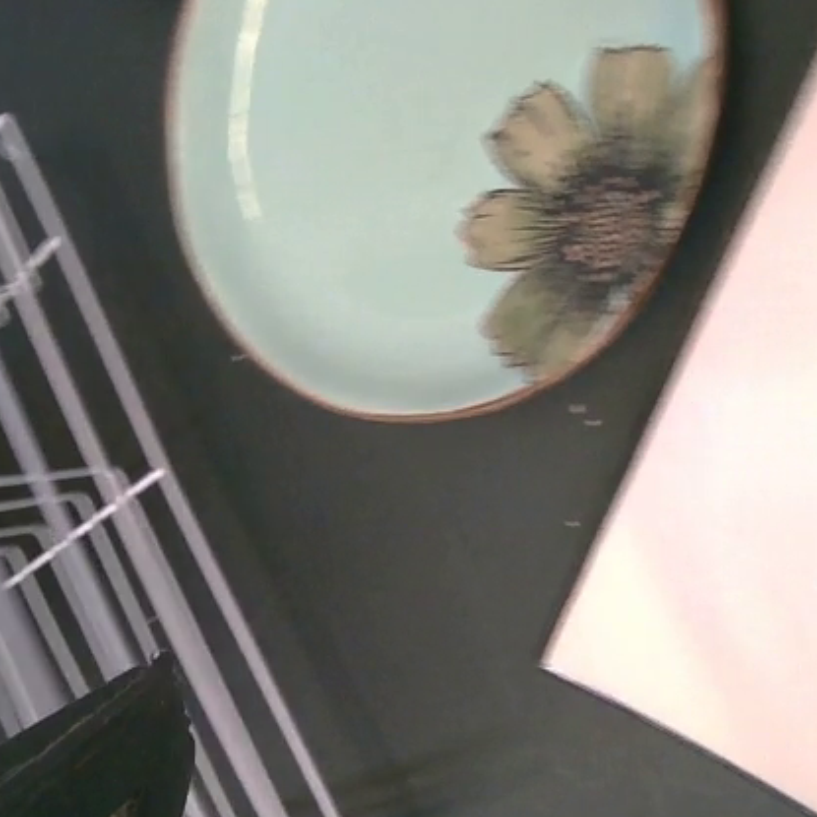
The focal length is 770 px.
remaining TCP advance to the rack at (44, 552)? 24.3 cm along the approach axis.
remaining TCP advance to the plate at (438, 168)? 19.9 cm along the approach axis.
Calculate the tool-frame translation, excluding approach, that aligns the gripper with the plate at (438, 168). It's 2.5 cm to the left and 4.0 cm up.
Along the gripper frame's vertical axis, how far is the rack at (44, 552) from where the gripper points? The up/down move of the end effector in its own frame that lines it up with the rack at (44, 552) is 14.8 cm down.
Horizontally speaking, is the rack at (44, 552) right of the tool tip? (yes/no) no
